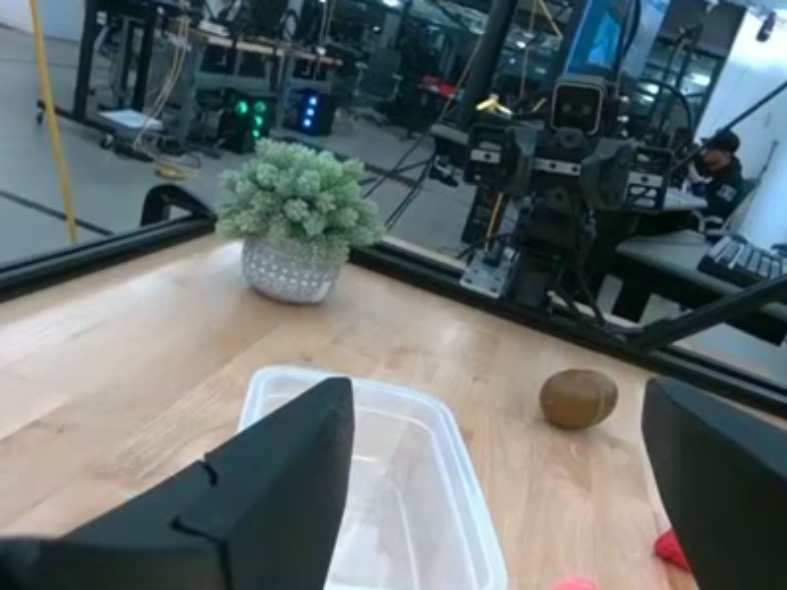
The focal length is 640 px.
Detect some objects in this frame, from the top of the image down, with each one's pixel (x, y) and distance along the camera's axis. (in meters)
1. office chair: [379, 81]; 4.026 m
2. potted green plant: [298, 212]; 0.547 m
3. brown kiwi fruit: [578, 399]; 0.523 m

